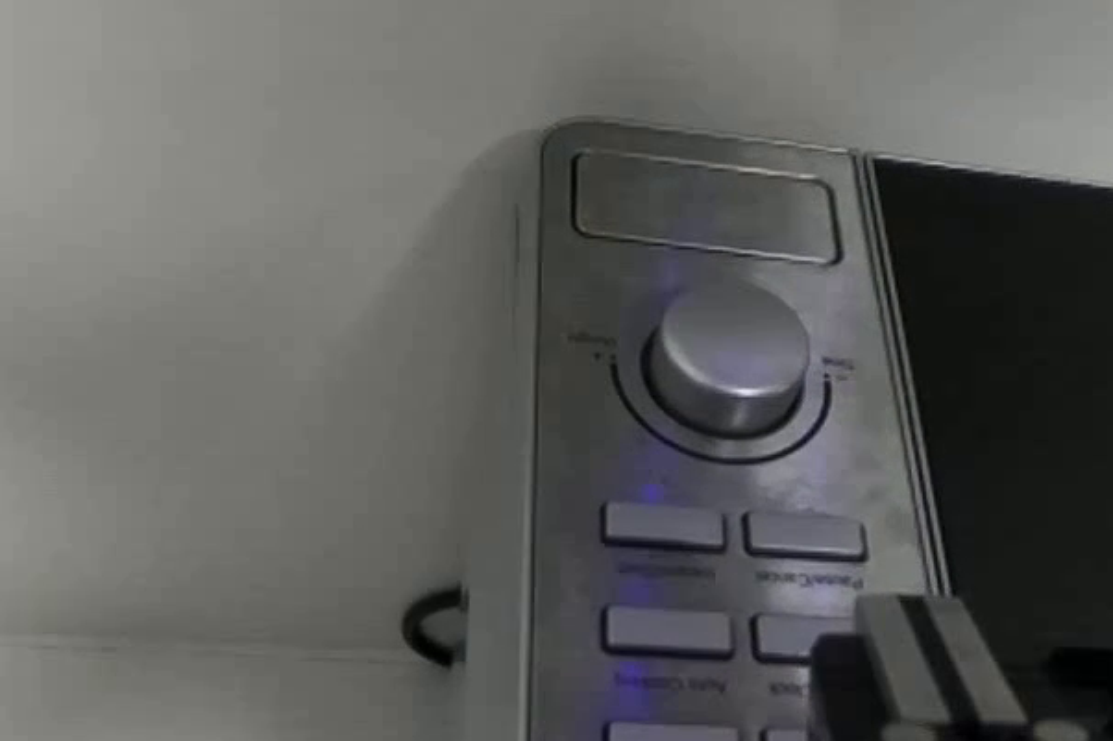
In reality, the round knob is 2.9 cm wide.
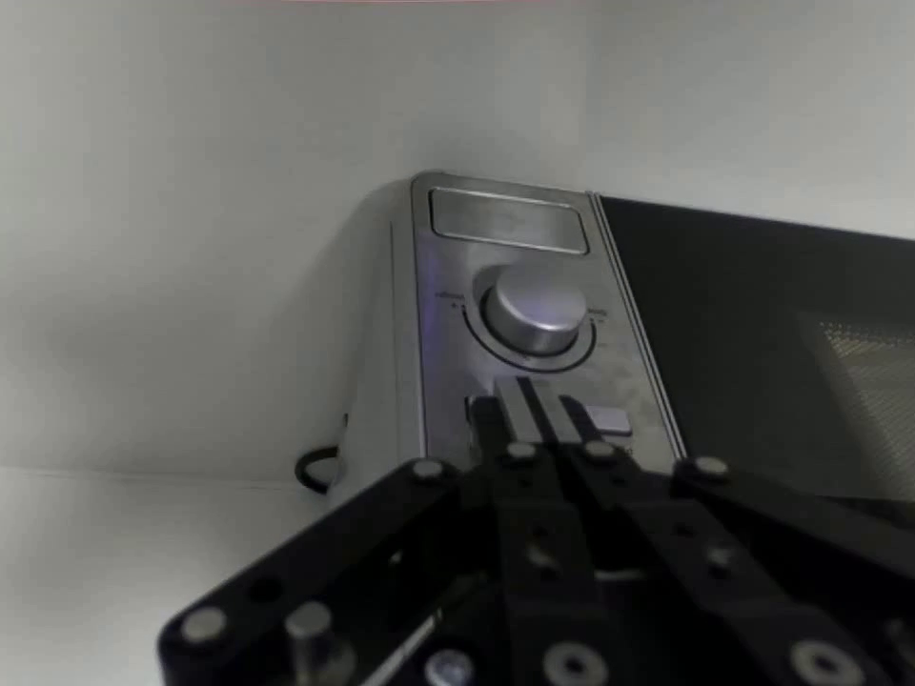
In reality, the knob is 2.9 cm wide.
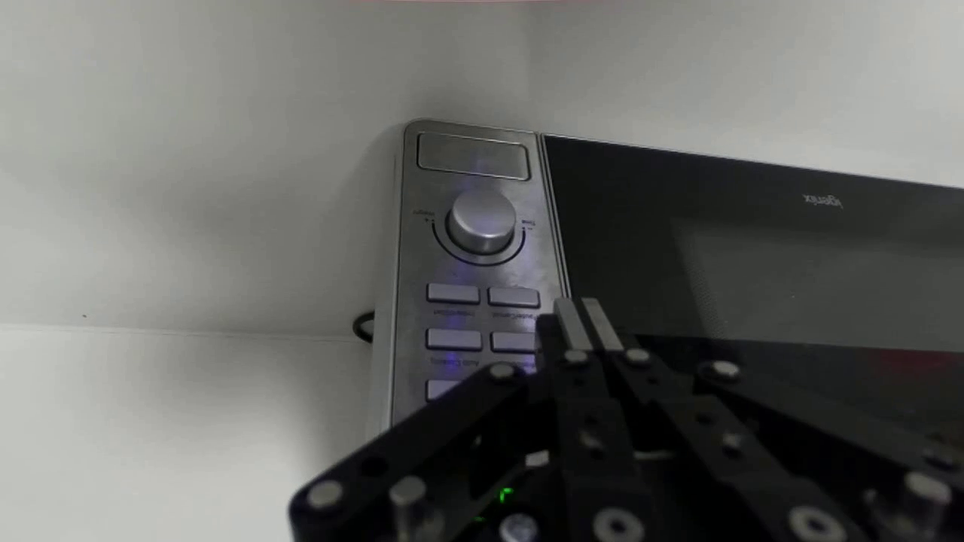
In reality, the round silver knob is 3.1 cm wide.
